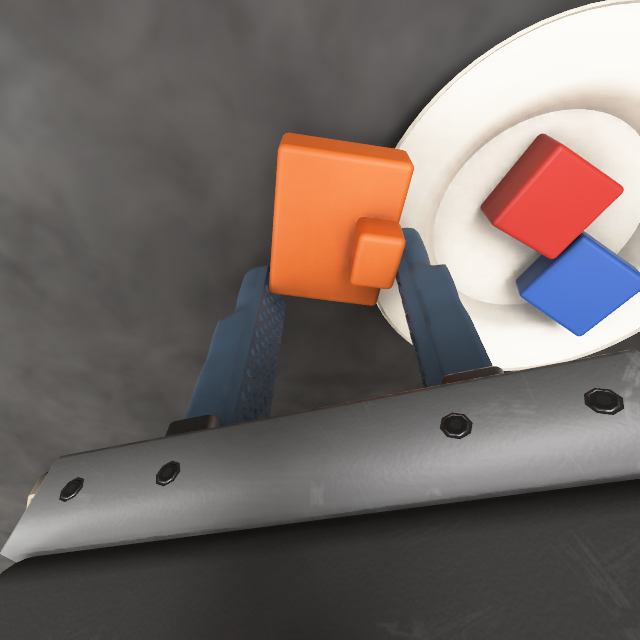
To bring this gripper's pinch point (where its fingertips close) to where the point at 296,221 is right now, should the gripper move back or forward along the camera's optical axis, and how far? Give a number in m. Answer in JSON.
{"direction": "back", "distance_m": 0.029}

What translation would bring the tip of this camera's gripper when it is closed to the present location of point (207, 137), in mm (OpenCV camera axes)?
(-50, -52, 2)

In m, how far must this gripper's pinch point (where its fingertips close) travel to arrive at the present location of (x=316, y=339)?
0.073

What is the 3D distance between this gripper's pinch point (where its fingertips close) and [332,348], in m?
0.079

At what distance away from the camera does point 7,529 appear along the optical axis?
1.234 feet

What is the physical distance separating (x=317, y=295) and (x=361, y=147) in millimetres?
51

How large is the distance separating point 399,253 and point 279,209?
0.039 metres

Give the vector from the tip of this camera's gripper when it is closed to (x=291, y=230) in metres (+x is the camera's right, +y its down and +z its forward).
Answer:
(-0.014, -0.009, -0.027)

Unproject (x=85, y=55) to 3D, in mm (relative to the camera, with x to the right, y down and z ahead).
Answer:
(-83, -93, 139)

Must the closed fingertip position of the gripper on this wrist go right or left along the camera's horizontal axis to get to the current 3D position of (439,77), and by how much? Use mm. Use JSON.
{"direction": "right", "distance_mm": 38}

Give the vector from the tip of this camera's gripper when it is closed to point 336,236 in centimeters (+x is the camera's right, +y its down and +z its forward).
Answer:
(0.0, -0.8, -2.6)

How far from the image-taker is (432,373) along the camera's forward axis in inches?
3.42

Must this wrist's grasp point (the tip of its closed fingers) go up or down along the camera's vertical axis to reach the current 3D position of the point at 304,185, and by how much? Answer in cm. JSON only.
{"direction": "up", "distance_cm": 2.1}

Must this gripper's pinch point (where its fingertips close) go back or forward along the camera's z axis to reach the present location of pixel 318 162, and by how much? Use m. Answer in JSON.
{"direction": "back", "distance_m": 0.040}

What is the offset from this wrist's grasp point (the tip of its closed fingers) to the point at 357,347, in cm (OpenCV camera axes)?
(1.6, 3.5, 7.0)

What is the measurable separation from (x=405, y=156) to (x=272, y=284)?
60 millimetres

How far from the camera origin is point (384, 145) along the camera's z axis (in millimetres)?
156

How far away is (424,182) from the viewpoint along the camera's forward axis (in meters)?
0.147

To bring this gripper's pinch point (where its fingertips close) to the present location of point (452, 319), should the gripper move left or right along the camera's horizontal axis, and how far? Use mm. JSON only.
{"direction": "right", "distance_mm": 27}

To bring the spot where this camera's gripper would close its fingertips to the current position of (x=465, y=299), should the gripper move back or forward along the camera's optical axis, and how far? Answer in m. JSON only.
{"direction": "forward", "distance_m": 0.039}
